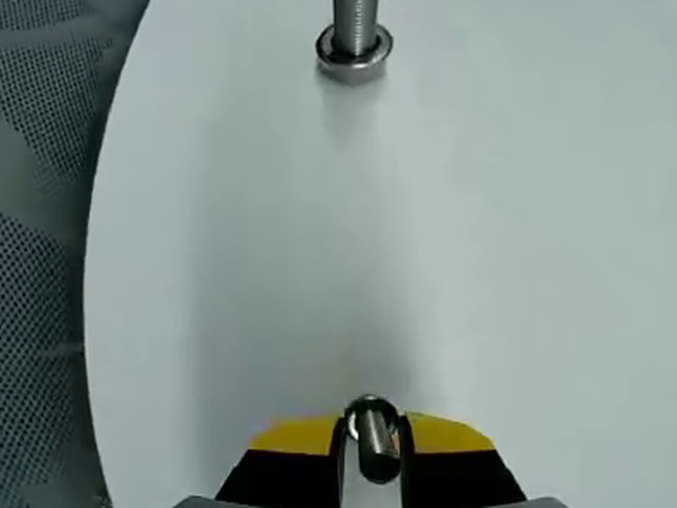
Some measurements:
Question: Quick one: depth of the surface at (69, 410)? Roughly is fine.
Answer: 0.15 m

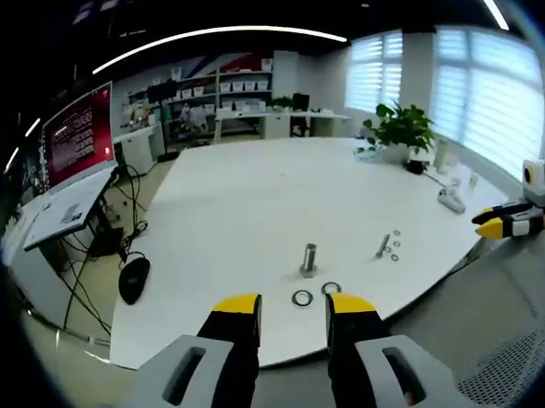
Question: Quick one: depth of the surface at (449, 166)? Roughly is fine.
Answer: 1.01 m

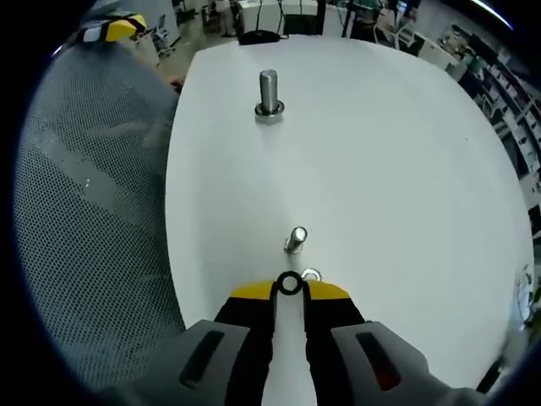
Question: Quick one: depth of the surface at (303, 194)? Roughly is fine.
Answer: 0.18 m

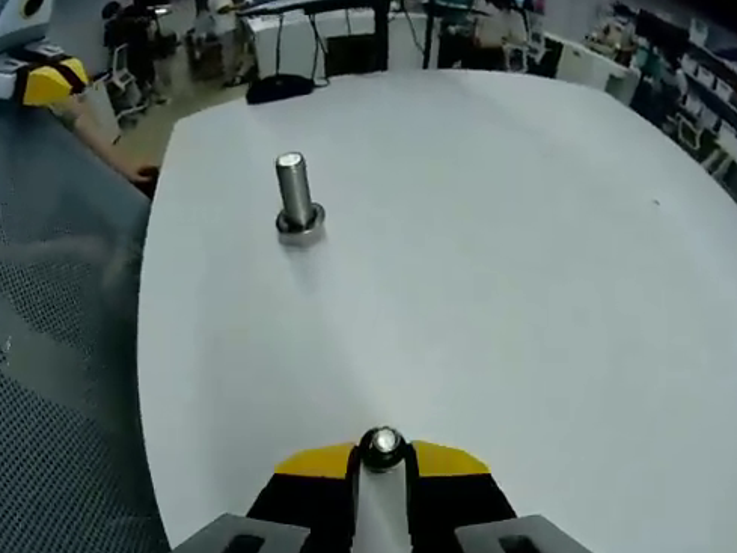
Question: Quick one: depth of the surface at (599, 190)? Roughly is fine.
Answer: 0.31 m

